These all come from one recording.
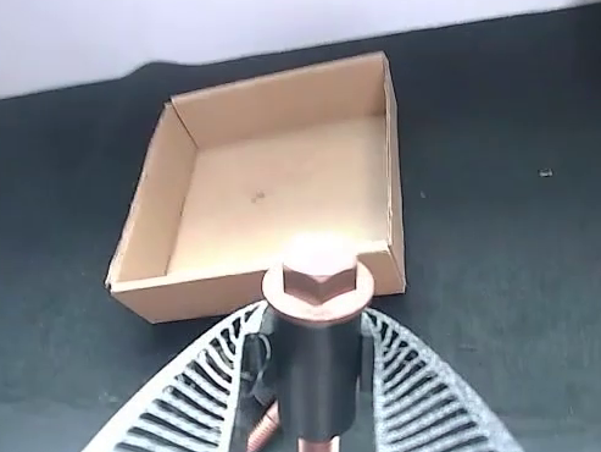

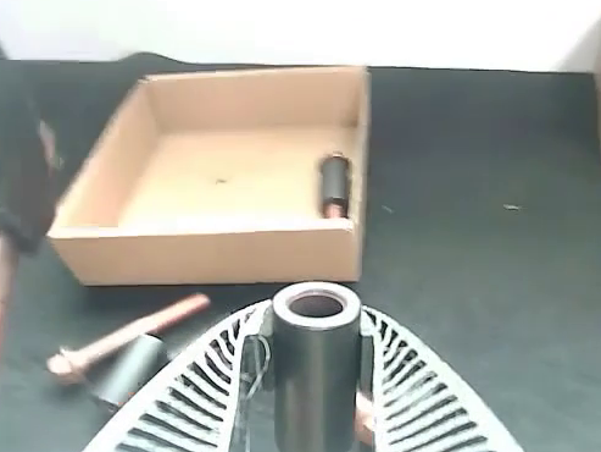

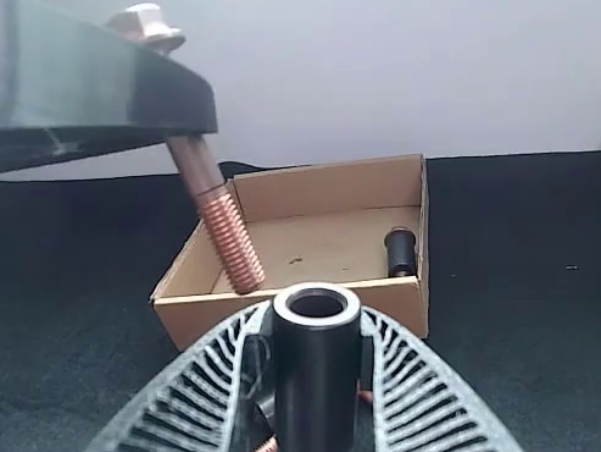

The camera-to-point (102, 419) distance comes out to 31.6 cm.
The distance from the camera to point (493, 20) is 41.3 cm.
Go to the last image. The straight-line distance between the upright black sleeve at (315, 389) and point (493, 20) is 37.6 cm.
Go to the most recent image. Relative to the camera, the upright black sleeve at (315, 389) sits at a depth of 12.1 cm.
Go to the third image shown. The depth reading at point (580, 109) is 42.5 cm.
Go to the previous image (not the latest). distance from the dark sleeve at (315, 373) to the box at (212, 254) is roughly 17.3 cm
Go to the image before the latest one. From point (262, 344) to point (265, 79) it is 28.7 cm.
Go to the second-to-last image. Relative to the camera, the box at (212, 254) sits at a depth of 28.3 cm.
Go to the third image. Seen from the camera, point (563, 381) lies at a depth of 26.2 cm.
